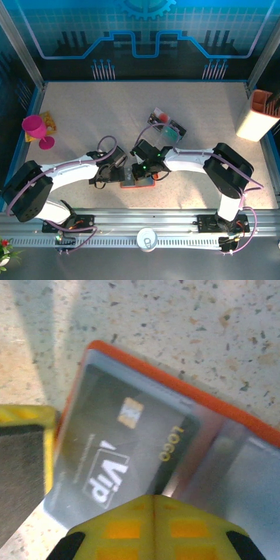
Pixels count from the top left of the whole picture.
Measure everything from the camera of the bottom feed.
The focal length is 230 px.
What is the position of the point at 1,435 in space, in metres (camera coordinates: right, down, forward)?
(-0.041, 0.005, 0.070)

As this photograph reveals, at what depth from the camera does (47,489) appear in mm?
101

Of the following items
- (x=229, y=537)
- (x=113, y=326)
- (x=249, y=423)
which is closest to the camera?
(x=229, y=537)

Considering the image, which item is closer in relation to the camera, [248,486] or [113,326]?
[248,486]

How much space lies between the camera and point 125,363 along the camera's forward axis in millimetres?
97

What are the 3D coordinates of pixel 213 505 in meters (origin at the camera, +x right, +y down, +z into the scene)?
(0.028, 0.033, 0.086)

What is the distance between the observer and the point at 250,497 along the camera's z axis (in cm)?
8.0

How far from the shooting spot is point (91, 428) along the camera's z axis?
104mm

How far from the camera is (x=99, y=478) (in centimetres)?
10.6

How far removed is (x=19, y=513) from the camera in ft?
0.297

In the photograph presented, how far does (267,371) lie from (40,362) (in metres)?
0.110

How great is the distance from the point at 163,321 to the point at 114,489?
0.245 ft

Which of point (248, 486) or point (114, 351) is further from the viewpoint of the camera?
point (114, 351)

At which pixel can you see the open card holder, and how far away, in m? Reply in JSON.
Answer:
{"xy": [255, 426], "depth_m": 0.079}

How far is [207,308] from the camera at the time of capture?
83mm

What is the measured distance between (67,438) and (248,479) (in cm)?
8.1

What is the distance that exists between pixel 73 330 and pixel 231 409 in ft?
0.270

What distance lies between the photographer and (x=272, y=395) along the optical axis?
77mm
